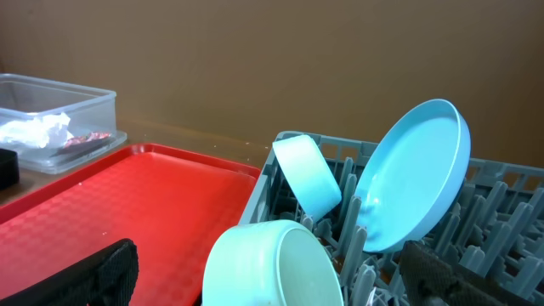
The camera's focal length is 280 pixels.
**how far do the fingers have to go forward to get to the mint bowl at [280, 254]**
0.060 meters

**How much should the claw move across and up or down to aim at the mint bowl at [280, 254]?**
0.007 meters right, then 0.060 meters down

